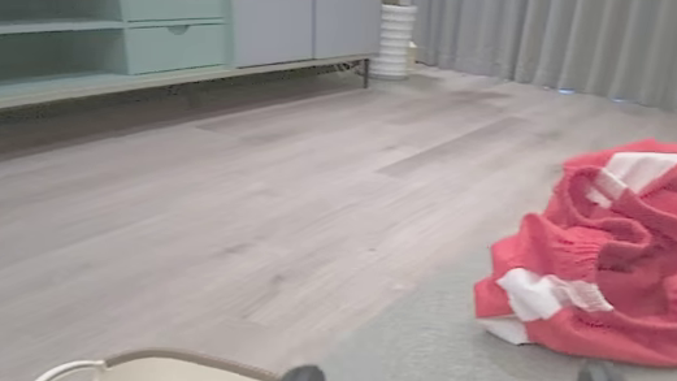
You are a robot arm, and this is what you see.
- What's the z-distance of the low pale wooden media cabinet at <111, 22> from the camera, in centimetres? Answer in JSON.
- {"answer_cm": 211.8}
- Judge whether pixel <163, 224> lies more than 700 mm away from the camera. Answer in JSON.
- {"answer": true}
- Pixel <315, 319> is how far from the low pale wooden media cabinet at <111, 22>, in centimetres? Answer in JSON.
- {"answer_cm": 134.0}
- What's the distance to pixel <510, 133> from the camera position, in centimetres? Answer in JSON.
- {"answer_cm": 265.1}
